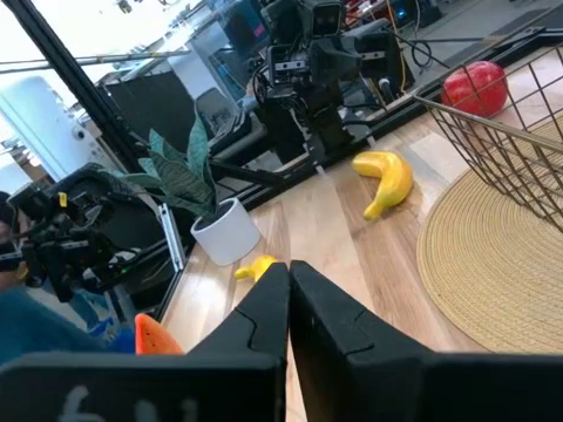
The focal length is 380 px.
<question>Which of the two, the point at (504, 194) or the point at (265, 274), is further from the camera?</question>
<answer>the point at (504, 194)</answer>
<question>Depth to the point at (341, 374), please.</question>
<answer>6.1 centimetres</answer>
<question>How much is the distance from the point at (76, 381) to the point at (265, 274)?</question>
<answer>6.0 centimetres</answer>
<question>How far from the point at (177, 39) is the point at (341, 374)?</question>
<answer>534.0 centimetres</answer>
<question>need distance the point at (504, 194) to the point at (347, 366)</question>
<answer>40.1 centimetres</answer>
